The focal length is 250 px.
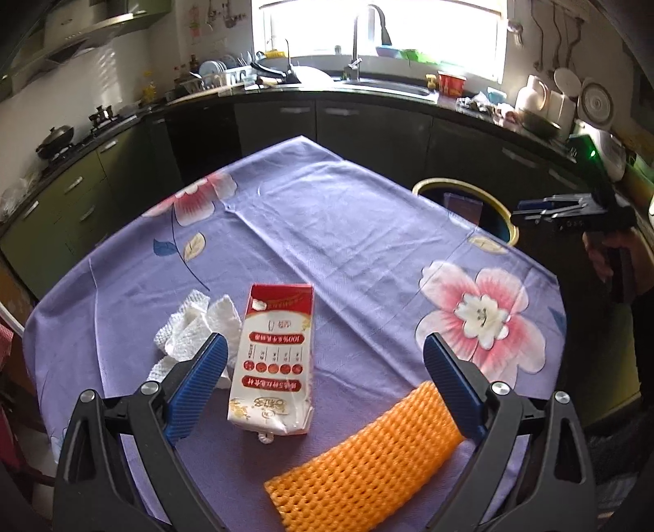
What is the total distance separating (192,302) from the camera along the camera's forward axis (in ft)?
0.755

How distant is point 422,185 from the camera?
0.466 meters

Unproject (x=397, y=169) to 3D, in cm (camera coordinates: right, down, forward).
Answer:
(25.0, -33.9, 79.7)

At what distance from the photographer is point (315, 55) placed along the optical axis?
39.87 inches

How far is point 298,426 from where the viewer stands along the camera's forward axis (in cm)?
12.9

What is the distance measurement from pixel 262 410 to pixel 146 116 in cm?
177.5

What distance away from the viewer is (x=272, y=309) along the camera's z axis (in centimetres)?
18.7

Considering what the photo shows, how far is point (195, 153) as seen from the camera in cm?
115.0

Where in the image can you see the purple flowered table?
[327, 213]

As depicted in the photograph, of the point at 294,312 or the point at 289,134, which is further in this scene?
the point at 289,134

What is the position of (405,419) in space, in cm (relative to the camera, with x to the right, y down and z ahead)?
(5.3, 9.8, 13.6)

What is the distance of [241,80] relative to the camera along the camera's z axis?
106.2 centimetres

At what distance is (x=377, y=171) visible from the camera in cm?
83.6

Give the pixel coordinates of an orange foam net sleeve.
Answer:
(363, 463)

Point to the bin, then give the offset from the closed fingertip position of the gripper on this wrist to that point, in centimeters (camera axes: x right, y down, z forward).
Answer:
(490, 200), offset (36.4, -18.2, 32.0)

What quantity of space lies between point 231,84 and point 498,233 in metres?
1.396

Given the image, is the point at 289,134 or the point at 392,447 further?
the point at 289,134

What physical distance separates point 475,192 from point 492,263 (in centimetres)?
29.9

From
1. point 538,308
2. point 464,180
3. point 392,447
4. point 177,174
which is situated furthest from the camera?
point 177,174

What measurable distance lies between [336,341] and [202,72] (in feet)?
5.795
